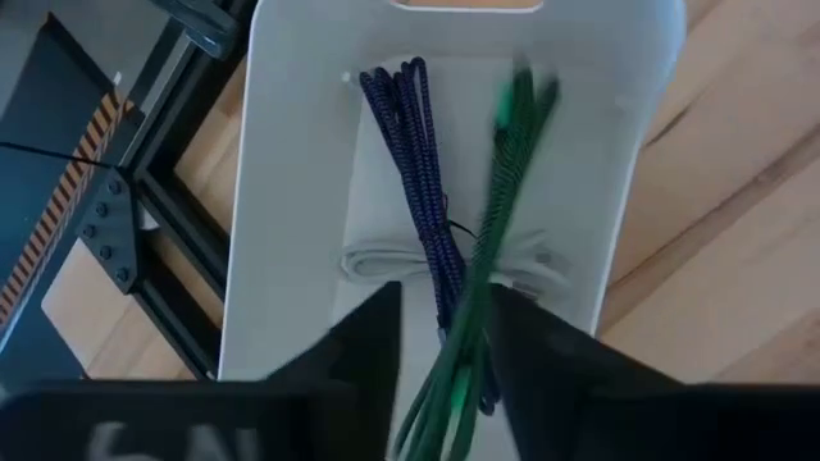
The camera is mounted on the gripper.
In 3D, how far are the fingertips from the white tray located at (270, 192)? A rough figure will do. 10cm
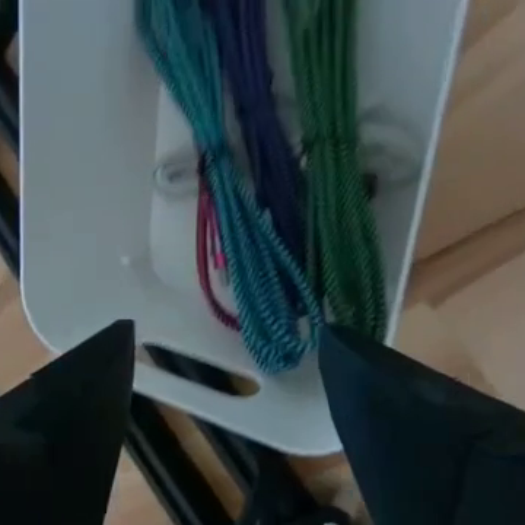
In 3D, how far are the fingertips from the white tray located at (88, 174)? A rough figure will do. 12cm
